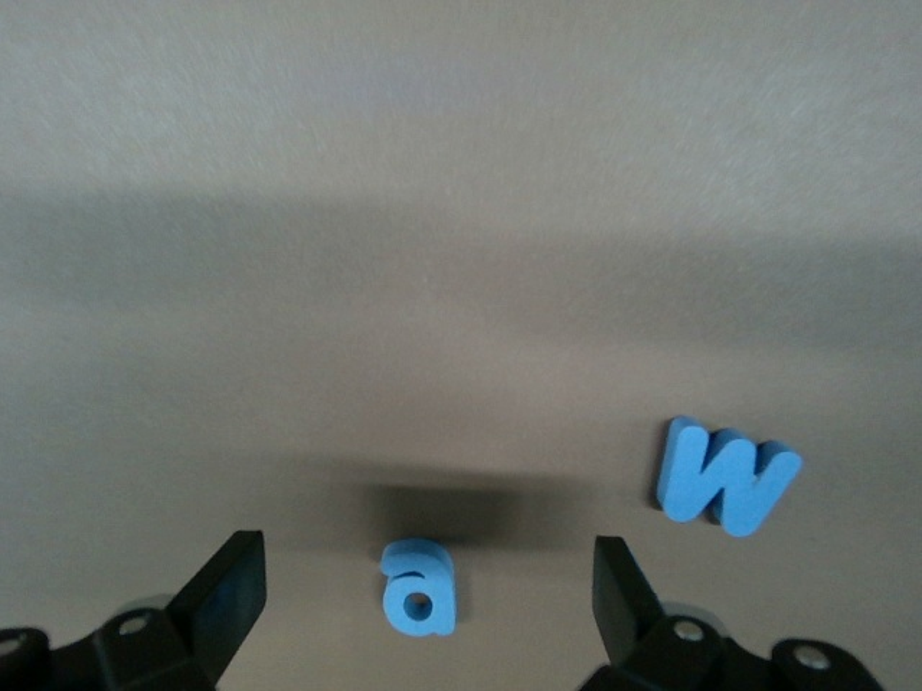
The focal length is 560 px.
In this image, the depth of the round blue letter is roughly 18cm.
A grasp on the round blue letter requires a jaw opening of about 2cm.
